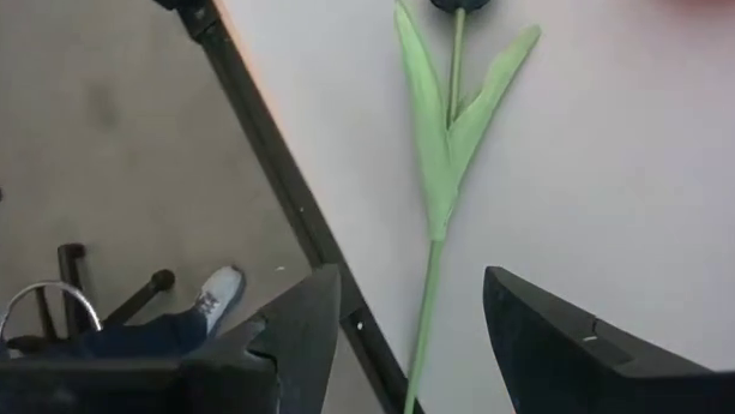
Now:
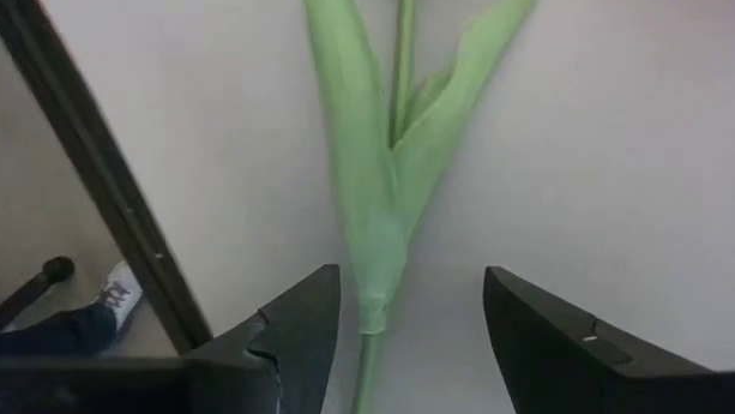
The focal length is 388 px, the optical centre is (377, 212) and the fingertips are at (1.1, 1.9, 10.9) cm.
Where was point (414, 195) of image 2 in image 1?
[460, 159]
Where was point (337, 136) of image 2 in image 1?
[419, 119]
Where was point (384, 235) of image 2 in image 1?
[444, 182]
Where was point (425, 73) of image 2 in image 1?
[469, 88]
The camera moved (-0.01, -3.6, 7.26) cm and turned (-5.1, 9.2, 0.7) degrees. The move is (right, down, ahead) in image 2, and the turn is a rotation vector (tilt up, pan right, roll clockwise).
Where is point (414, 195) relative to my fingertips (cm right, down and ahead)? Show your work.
In image 1: (460, 159)
Lens distortion: small
With the camera's turn undone = (460, 159) rotated by (5.1, -9.2, -0.7) degrees = (396, 124)
Parallax in y = 124 - 195 = -71 px
Pixels from centre = 124 - 212 = -88 px
Depth = (focal length · move down - pixels from centre · move ahead) / parallax = (388 · (-3.6) - (-88) · 7.26) / (-71) = (-1396.8 - (-638.88)) / (-71) = -757.92 / (-71) = 10.7 cm
Right of the camera = (x - centre x) · depth / focal length = (414 - 377) · 10.7 / 388 = 1.0 cm
Down from the camera = (y - centre y) · depth / focal length = (195 - 212) · 10.7 / 388 = -0.5 cm
Offset = (right, down, depth) - fingertips = (1.0, -0.5, 10.7) - (1.1, 1.9, 10.9) = (-0.1, -2.4, -0.2) cm
Would the fingertips close on that exact spot? no
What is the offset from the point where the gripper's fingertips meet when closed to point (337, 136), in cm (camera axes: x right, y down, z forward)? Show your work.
In image 1: (419, 119)
Lens distortion: small
With the camera's turn undone = (419, 119) rotated by (5.1, -9.2, -0.7) degrees = (355, 82)
Parallax in y = 82 - 136 = -54 px
Pixels from centre = 82 - 212 = -130 px
Depth = (focal length · move down - pixels from centre · move ahead) / parallax = (388 · (-3.6) - (-130) · 7.26) / (-54) = (-1396.8 - (-943.8)) / (-54) = -453 / (-54) = 8.4 cm
Right of the camera = (x - centre x) · depth / focal length = (337 - 377) · 8.4 / 388 = -0.9 cm
Down from the camera = (y - centre y) · depth / focal length = (136 - 212) · 8.4 / 388 = -1.6 cm
Offset = (right, down, depth) - fingertips = (-0.9, -1.6, 8.4) - (1.1, 1.9, 10.9) = (-2.0, -3.5, -2.5) cm
Would the fingertips close on that exact spot? no
